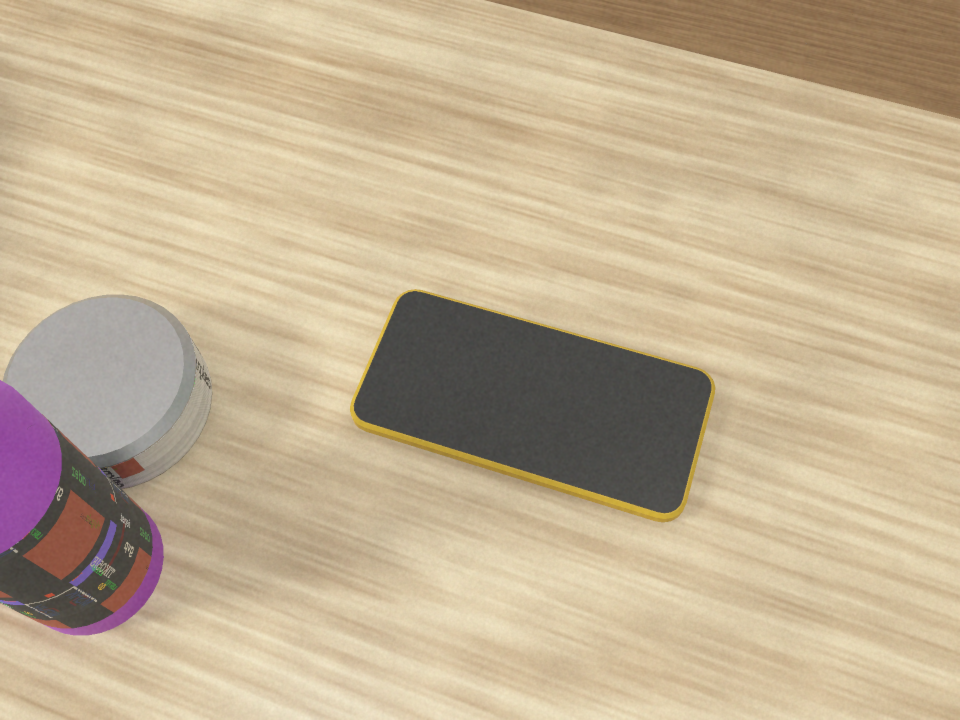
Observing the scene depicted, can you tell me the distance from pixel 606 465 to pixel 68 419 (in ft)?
0.76

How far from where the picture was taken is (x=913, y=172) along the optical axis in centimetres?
50.9

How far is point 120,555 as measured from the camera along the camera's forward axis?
386 millimetres

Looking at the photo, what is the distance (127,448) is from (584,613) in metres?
0.20

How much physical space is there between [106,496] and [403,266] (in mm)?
186

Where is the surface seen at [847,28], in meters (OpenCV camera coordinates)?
(0.595, -0.537, 1.614)

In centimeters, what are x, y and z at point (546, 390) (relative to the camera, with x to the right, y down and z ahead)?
(3.0, 1.4, 45.2)

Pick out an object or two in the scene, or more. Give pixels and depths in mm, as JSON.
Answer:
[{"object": "can", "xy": [117, 383], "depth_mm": 430}]

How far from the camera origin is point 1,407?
12.26 inches

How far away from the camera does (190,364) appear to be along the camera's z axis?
43.5cm

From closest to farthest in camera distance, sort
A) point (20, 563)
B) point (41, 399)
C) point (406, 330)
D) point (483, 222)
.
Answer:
point (20, 563) → point (41, 399) → point (406, 330) → point (483, 222)

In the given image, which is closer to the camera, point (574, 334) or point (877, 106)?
point (574, 334)

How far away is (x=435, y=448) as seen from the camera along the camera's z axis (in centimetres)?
44.2

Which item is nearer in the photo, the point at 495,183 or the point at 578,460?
the point at 578,460

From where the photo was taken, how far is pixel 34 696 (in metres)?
0.41

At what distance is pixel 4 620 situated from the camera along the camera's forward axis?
0.42m

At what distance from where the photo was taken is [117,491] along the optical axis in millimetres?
391

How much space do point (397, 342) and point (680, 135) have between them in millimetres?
191
